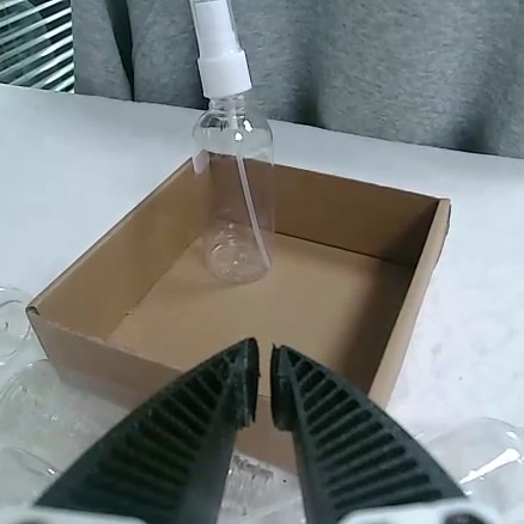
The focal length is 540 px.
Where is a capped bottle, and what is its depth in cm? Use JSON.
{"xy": [235, 193], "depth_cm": 27.8}
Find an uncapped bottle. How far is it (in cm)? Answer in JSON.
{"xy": [498, 459], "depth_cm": 22.9}
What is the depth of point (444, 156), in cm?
41.3
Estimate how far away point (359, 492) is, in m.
0.09
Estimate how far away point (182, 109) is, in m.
0.49
